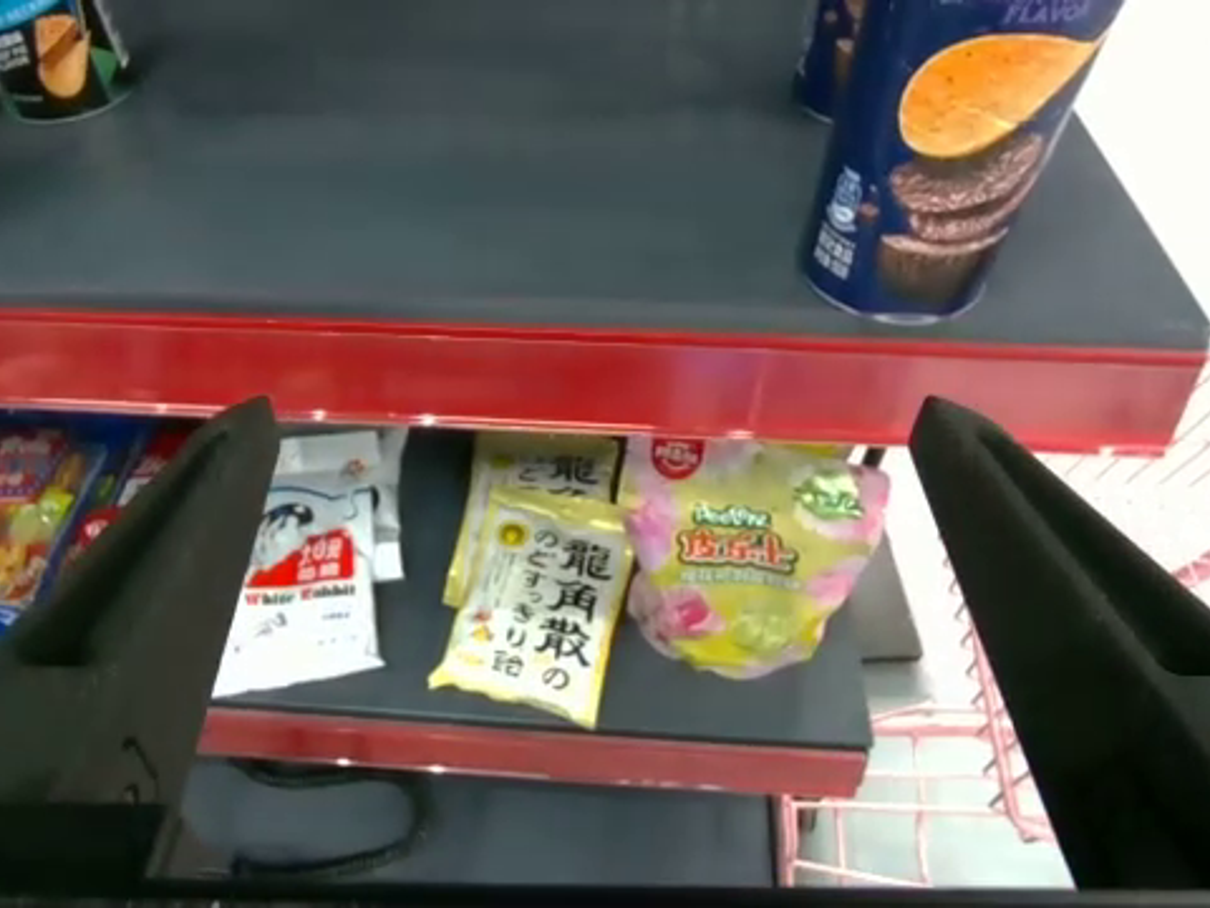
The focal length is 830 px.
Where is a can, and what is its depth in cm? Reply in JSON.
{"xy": [969, 64], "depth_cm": 22.3}
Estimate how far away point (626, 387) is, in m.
0.300
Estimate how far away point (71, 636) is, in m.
0.082
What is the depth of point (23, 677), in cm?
7.6
